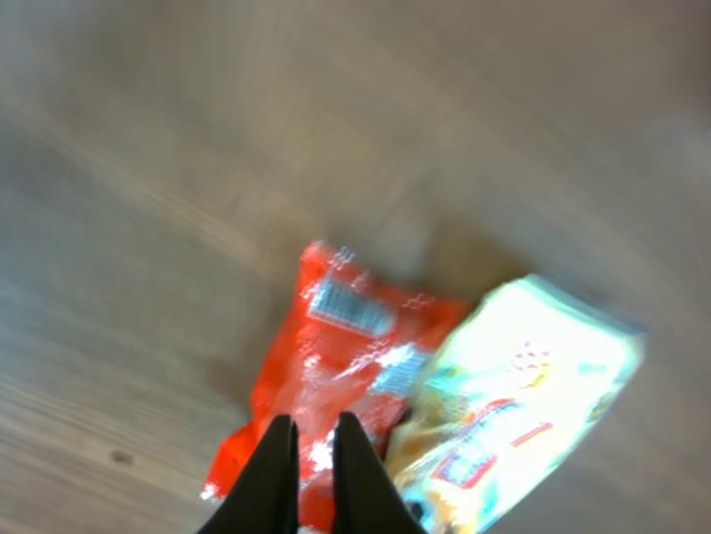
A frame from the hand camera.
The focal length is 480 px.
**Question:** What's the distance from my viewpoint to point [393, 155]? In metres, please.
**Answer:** The camera is 0.260 m from point [393, 155].

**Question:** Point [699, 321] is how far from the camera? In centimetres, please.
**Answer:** The camera is 37.2 cm from point [699, 321].

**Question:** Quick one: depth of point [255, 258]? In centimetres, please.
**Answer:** Close to 25.7 cm.

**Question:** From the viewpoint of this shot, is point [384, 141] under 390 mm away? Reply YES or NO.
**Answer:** YES

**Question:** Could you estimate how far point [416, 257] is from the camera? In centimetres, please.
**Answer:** Estimated at 28.5 cm.

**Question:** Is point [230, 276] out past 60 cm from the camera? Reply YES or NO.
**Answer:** NO

